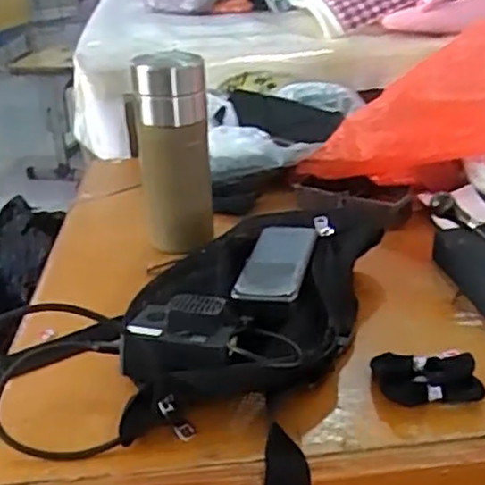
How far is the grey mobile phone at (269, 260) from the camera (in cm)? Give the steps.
Opposite edges: (232, 298), (316, 230)
Physical span across the line of sight ≈ 9.2 cm
Span in pixels = √((316 − 232)² + (298 − 230)²) = 108 px
Focal length ≈ 660 px
Depth = focal length × physical span ÷ span in pixels = 660 × 9.2 ÷ 108 = 56.2 cm
